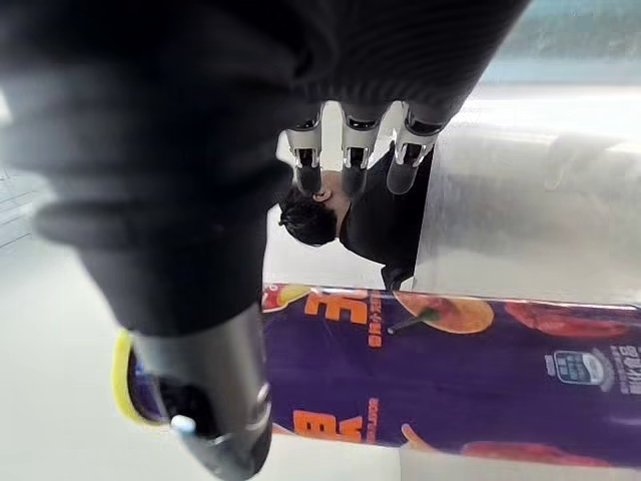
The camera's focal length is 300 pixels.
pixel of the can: (451, 372)
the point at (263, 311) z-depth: 10.5 cm
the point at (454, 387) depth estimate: 9.2 cm
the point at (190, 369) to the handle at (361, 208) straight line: not in frame
